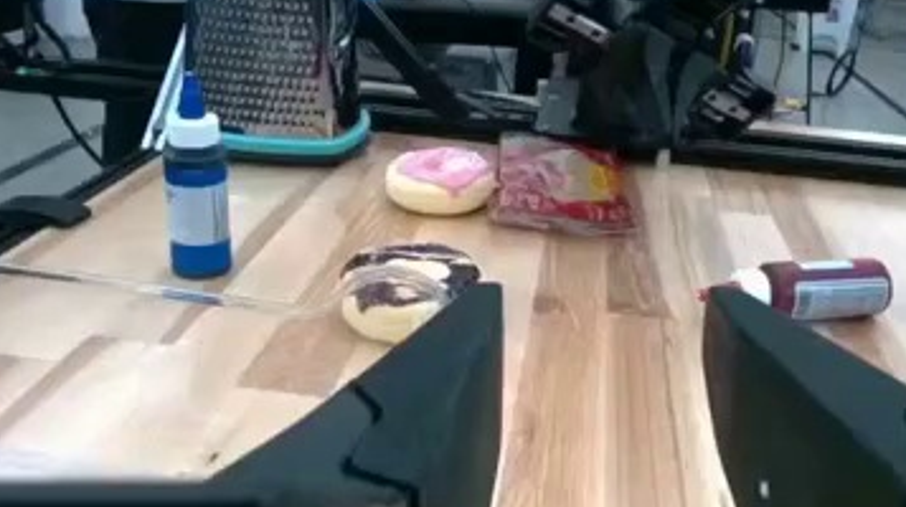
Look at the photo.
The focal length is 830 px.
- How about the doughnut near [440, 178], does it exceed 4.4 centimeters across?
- Yes.
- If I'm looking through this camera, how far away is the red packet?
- 61.6 centimeters.
